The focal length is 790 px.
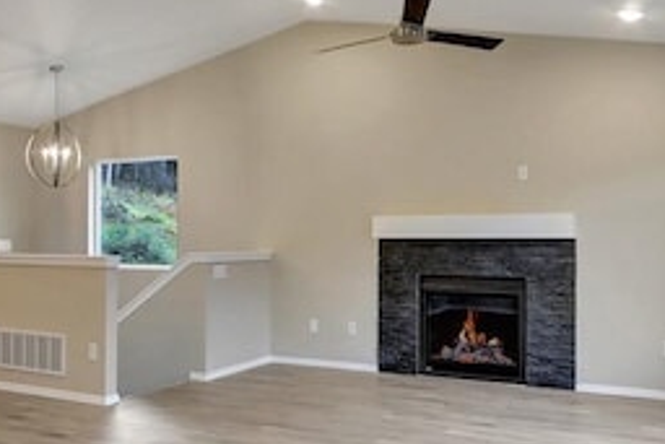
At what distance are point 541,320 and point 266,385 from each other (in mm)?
2242

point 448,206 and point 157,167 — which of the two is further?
point 157,167

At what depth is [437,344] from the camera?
6998 mm

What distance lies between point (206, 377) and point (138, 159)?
284 centimetres

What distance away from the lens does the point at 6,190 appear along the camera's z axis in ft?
27.4

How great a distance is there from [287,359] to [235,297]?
0.94 m

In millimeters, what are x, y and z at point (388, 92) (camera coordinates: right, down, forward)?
(446, -1129, 7137)

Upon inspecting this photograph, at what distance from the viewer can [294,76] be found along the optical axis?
295 inches

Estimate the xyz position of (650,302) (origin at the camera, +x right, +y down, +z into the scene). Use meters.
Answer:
(2.31, 0.61, 6.28)

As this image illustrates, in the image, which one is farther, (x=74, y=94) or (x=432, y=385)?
(x=74, y=94)

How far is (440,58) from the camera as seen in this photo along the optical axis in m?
6.95

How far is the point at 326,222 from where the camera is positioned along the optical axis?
736cm

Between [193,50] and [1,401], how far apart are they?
3.73 metres

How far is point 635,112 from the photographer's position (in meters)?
6.34

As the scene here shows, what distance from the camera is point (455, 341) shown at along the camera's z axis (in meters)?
6.96

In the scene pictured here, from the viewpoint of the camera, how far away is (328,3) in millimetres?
6215

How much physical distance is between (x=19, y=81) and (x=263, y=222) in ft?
8.82

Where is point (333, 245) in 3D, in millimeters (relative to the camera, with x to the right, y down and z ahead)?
(-23, 221, 7319)

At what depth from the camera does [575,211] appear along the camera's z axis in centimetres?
652

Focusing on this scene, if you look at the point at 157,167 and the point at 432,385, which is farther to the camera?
the point at 157,167

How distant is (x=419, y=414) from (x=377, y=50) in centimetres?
329
